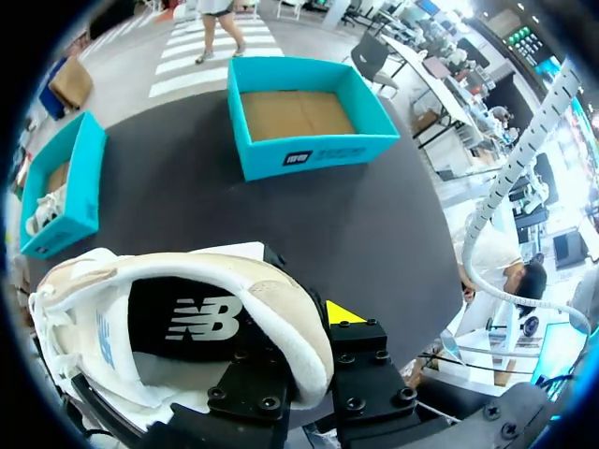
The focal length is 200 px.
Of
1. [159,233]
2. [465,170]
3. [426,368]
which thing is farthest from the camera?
[465,170]

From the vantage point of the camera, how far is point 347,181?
50.6 centimetres

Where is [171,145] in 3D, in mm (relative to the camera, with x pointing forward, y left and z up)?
(358, 344, 207)

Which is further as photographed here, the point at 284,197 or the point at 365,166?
the point at 365,166

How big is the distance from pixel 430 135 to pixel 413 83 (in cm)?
174.6

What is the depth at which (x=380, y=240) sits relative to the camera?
0.51 metres

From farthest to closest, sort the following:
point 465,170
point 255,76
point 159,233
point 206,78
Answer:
point 465,170
point 206,78
point 255,76
point 159,233

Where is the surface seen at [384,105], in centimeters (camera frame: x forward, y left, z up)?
(66.7, -29.9, 52.4)

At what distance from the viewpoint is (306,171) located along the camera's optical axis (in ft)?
1.54

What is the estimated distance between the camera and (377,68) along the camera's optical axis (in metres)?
1.12

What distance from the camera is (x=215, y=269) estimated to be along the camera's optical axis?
0.06 meters

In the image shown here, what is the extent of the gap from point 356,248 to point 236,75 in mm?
553

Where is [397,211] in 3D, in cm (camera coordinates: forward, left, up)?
(55.2, -25.3, 5.5)

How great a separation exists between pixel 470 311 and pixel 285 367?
7.790 ft

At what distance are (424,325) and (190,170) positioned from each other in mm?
798

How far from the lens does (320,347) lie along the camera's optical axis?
0.203ft

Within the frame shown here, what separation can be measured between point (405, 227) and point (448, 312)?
407mm

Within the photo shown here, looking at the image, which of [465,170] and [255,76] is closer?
[255,76]

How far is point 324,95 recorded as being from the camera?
545 millimetres

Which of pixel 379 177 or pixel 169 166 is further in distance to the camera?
pixel 379 177

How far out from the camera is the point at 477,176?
2637 millimetres

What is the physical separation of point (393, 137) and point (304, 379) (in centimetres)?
49.6

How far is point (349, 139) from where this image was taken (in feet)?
1.22
